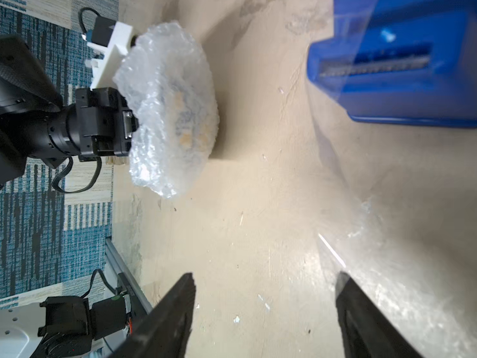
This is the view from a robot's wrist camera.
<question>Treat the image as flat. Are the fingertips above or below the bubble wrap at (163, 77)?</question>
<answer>below</answer>
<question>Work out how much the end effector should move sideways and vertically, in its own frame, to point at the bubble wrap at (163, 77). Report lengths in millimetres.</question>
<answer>70 to the left, 70 up</answer>
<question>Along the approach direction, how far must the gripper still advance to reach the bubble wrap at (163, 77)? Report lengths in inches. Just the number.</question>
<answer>4</answer>
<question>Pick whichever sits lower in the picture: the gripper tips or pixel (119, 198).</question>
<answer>the gripper tips</answer>
